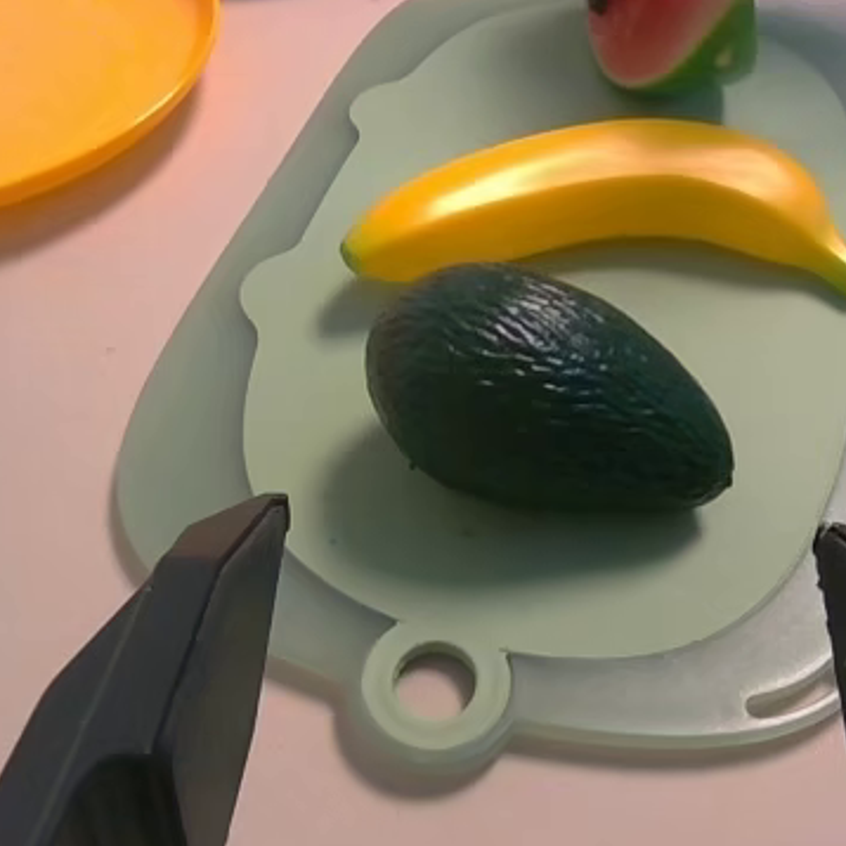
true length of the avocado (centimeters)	9
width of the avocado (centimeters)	5
